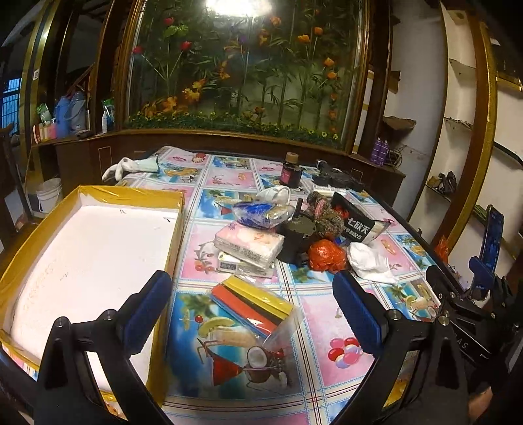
How long is the pink tissue pack from one end to the other?
approx. 7.8 cm

What's the as-the-crow-flies distance from the pink tissue pack @ (x=257, y=247) to the white cloth @ (x=369, y=264)?
approx. 18.0 cm

